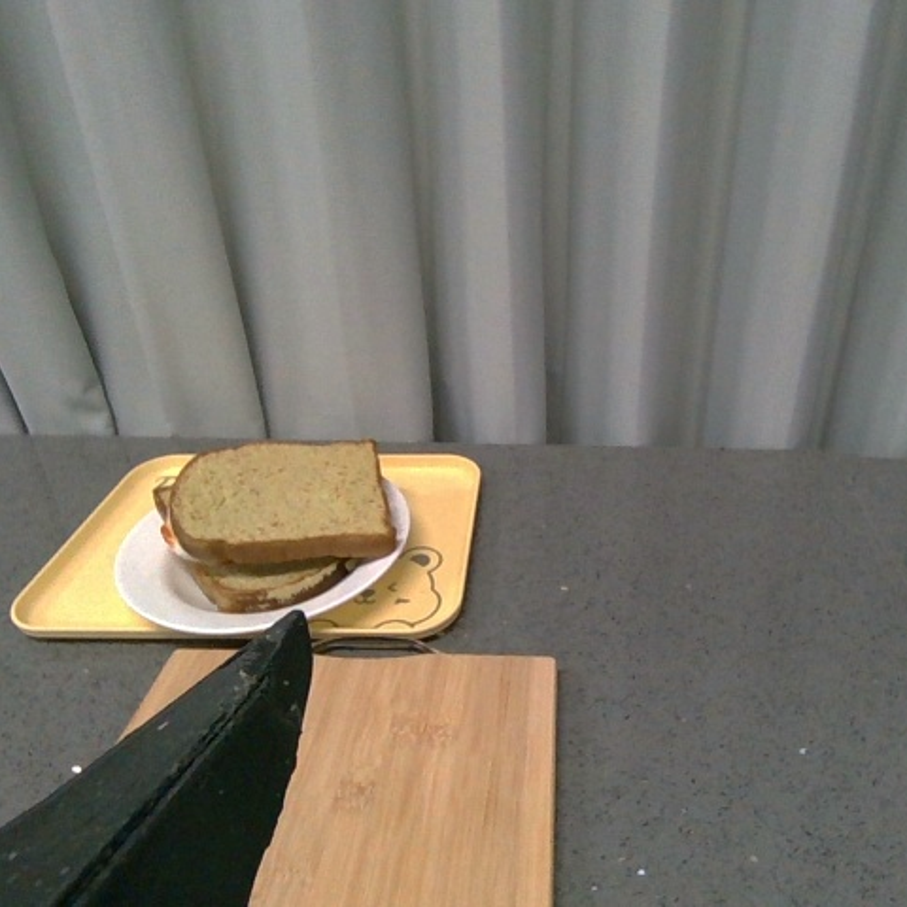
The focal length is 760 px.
Relative to the gripper's current aim, how far over and up or down is the bamboo cutting board at (422,785) in millimeters?
left: 71 and down: 267

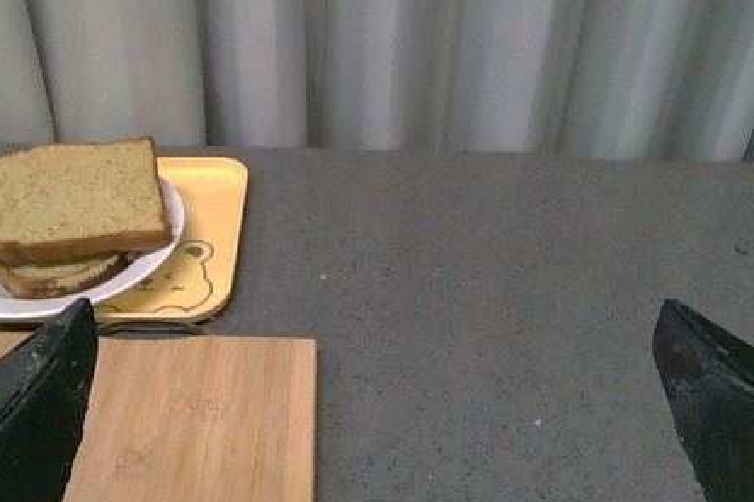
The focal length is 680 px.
Relative to the gripper's current aim, how far over and up or down is the bamboo cutting board at (196,455) in millimeters?
left: 71 and down: 267

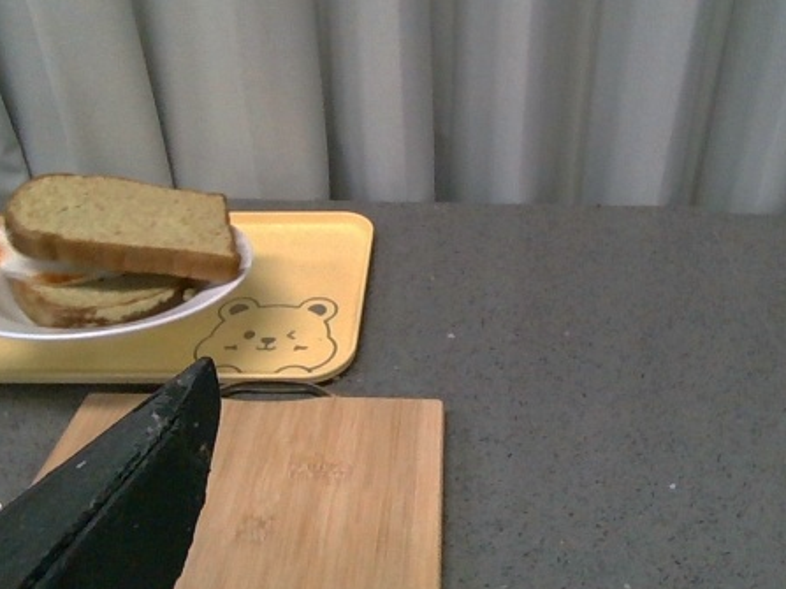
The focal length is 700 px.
Relative to the gripper's current aim, how far over and up or down is the bamboo cutting board at (319,528) in millimeters?
left: 72 and down: 266

